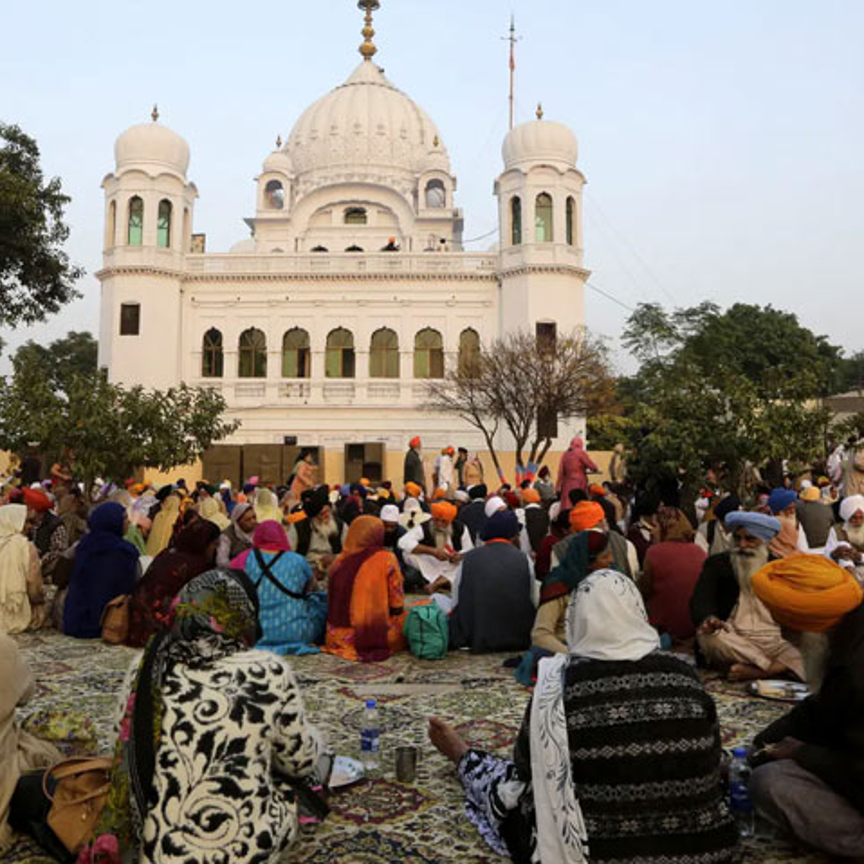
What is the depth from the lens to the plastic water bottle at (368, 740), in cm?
441.8
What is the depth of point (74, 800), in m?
3.19
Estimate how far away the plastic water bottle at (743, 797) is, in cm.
352.9
